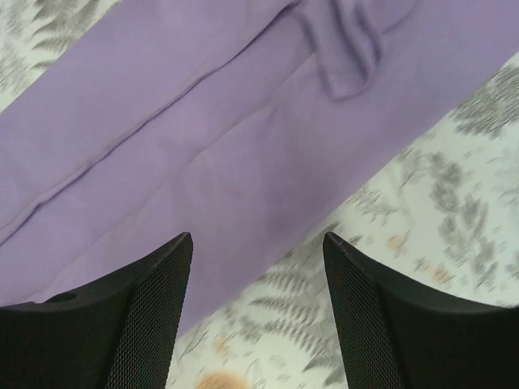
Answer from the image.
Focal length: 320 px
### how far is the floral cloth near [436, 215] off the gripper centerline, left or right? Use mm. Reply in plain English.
The left/right displacement of the floral cloth relative to the tool tip is 136 mm to the right.

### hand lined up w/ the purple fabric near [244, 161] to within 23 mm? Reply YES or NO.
NO

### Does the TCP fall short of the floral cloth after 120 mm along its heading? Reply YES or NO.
NO

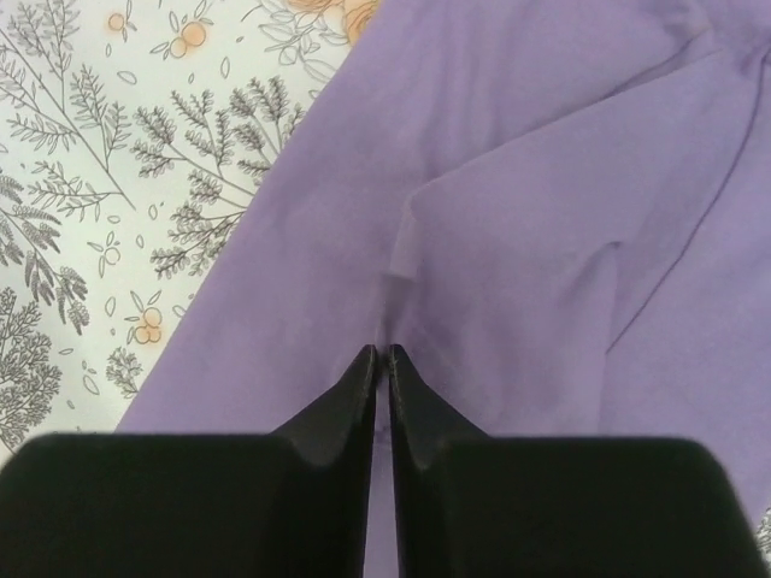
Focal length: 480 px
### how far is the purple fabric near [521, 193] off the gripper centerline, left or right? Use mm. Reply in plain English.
The left/right displacement of the purple fabric relative to the tool tip is 55 mm to the right.

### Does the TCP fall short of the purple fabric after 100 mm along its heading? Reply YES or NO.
NO

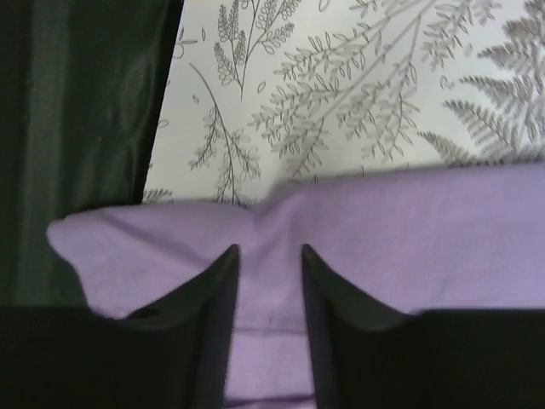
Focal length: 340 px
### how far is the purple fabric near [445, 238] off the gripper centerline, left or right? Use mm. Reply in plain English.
The left/right displacement of the purple fabric near [445, 238] relative to the tool tip is 98 mm to the right.

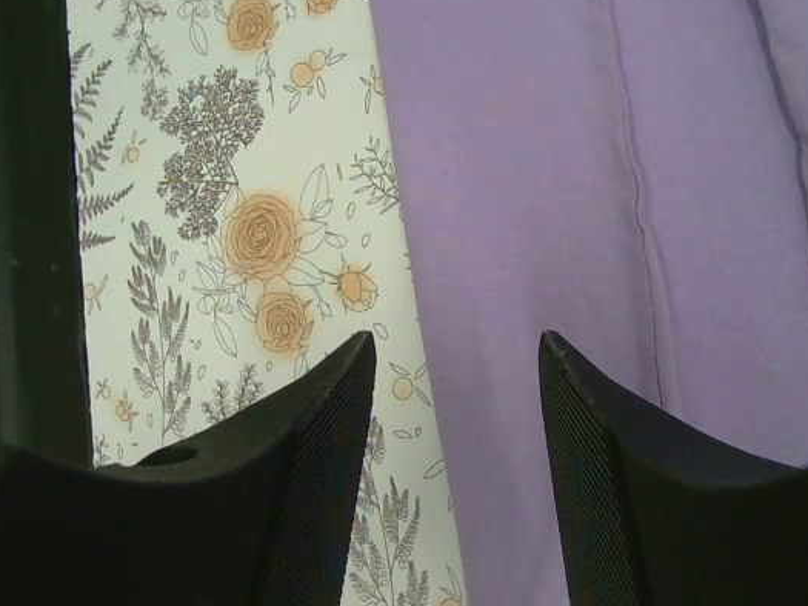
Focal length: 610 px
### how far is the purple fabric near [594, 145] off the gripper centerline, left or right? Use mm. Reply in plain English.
The left/right displacement of the purple fabric near [594, 145] relative to the tool tip is 53 mm to the right.

